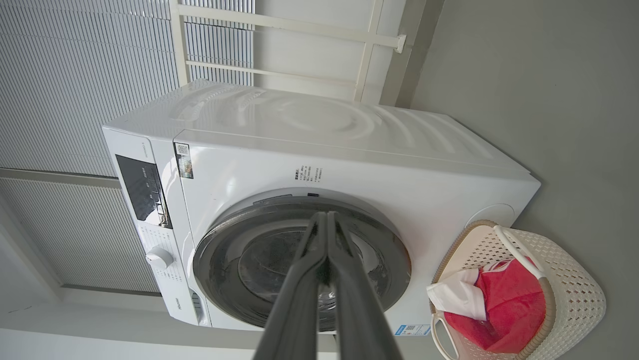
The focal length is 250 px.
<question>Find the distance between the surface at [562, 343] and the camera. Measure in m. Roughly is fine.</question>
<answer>0.31</answer>
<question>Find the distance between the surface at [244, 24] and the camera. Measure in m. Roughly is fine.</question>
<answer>1.09</answer>
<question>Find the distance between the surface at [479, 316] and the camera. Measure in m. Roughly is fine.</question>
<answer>0.48</answer>
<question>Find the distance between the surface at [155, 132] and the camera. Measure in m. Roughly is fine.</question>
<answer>0.42</answer>
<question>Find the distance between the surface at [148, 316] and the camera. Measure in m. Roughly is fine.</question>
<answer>1.85</answer>
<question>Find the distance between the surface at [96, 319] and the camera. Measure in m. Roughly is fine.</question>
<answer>1.80</answer>
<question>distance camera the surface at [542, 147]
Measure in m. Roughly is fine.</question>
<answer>0.48</answer>
